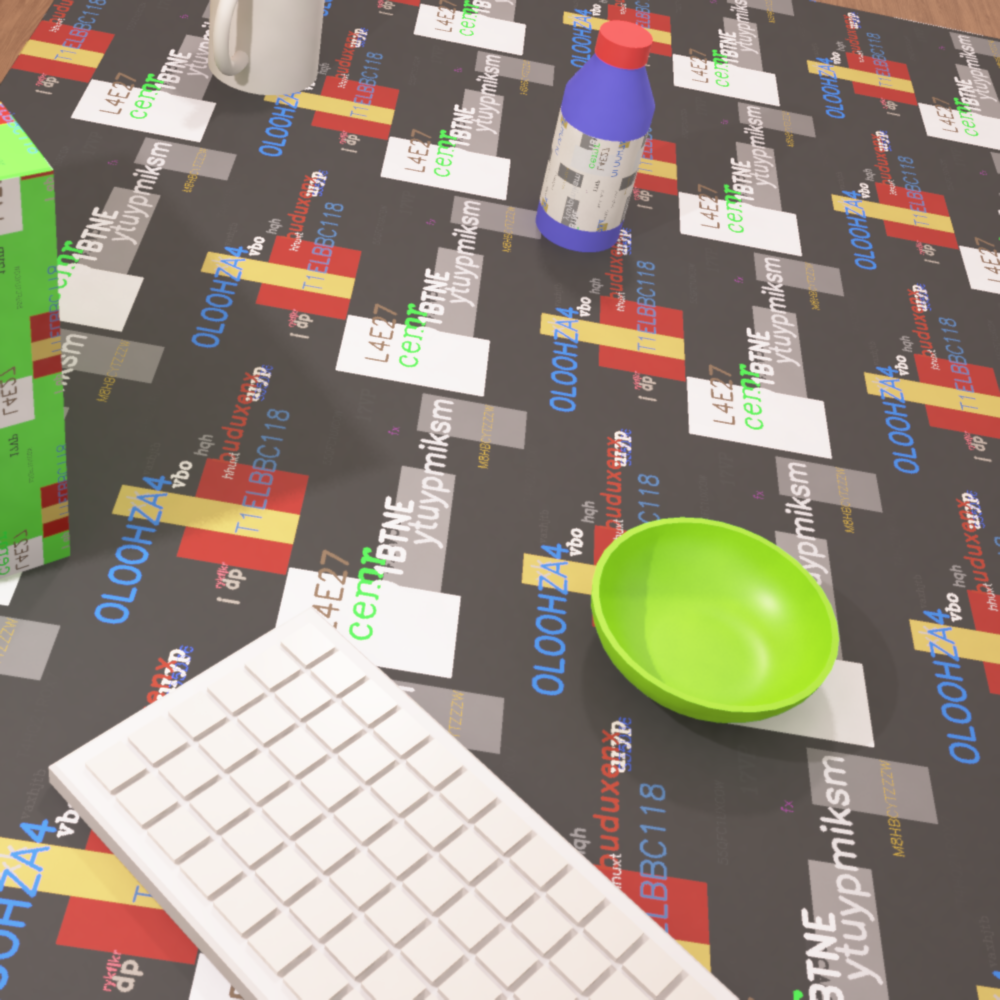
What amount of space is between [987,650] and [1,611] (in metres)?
0.450

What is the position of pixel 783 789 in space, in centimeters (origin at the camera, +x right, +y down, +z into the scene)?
(12.0, 12.2, 61.4)

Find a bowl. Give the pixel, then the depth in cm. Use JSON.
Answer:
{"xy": [713, 620], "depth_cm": 67.0}

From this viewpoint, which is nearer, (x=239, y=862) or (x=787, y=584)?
(x=239, y=862)

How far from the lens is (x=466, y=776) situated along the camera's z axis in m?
0.570

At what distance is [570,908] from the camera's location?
53.7 centimetres

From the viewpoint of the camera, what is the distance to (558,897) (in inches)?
21.22

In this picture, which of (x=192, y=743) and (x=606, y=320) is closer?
(x=192, y=743)

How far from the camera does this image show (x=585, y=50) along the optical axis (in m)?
1.054

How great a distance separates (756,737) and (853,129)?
1.868 ft

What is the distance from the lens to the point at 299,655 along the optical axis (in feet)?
1.960

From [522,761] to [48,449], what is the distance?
0.231m

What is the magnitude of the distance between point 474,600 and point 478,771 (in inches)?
4.07

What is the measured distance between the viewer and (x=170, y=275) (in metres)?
0.786

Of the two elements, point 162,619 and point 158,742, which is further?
point 162,619

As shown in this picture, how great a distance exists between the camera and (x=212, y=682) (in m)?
0.584

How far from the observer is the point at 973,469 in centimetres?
79.0

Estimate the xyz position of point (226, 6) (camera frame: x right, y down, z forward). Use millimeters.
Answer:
(-162, -293, 862)
